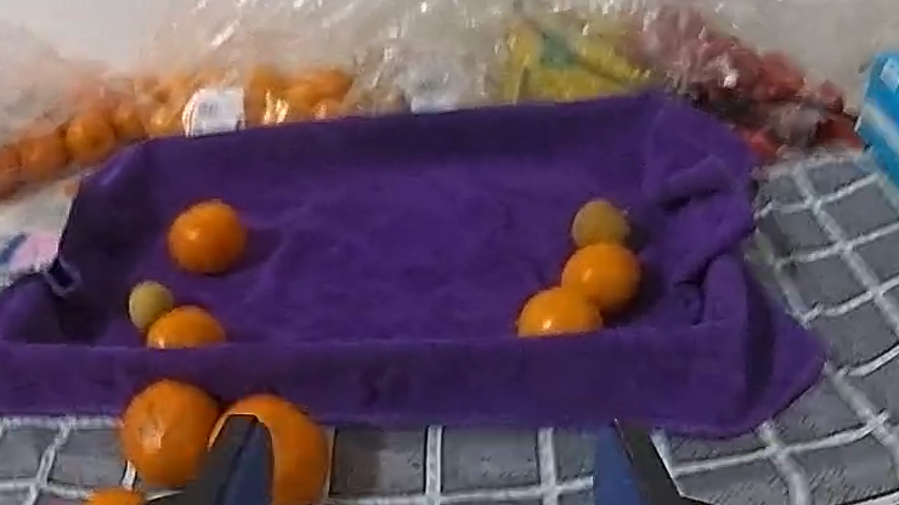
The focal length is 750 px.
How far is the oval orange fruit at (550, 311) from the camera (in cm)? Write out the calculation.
Actual span ≈ 3.1 cm
Edges: (519, 314), (596, 307)
Span in the image = sqrt((596 - 519)^2 + (314 - 307)^2) = 77 px
Depth = focal length * actual span / span in the image = 750 * 3.1 / 77 = 30.2 cm
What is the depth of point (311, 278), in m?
0.373
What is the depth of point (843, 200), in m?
0.358
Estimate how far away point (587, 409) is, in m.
0.272
